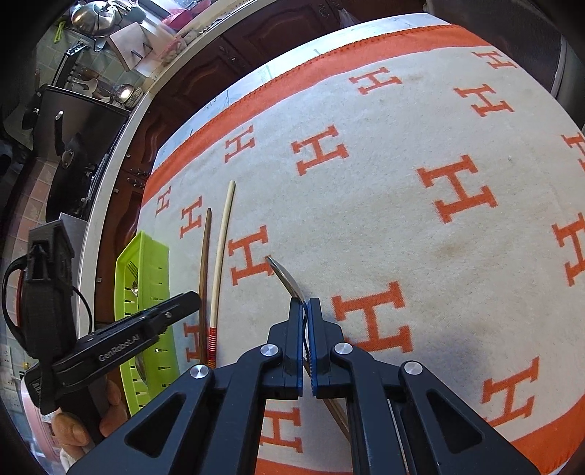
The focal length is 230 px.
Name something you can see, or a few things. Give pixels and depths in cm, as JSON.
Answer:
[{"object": "wooden handle", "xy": [337, 416], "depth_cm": 12.4}, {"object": "tray", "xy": [146, 256], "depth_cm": 22.8}, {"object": "cloth", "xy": [402, 183], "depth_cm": 14.4}]

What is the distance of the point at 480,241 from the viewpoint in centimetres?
11.0

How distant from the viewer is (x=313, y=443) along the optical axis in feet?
0.409

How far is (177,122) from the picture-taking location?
695mm

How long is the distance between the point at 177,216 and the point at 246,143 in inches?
5.52

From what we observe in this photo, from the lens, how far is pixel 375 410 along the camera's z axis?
0.158 ft

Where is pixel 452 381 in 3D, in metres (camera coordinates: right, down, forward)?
(0.092, 0.080, 0.098)

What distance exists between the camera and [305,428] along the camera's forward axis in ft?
0.430

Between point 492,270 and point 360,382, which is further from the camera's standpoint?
point 492,270

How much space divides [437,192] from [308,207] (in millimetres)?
99

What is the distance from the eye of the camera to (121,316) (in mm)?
247

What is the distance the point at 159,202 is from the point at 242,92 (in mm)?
236

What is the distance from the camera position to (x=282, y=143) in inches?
8.28

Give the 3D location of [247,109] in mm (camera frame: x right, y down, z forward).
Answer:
(-78, -202, 265)

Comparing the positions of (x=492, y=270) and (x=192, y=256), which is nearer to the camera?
(x=492, y=270)

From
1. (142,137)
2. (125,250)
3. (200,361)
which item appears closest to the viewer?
(200,361)

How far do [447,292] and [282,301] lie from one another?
0.117 meters

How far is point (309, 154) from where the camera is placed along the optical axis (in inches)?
7.47
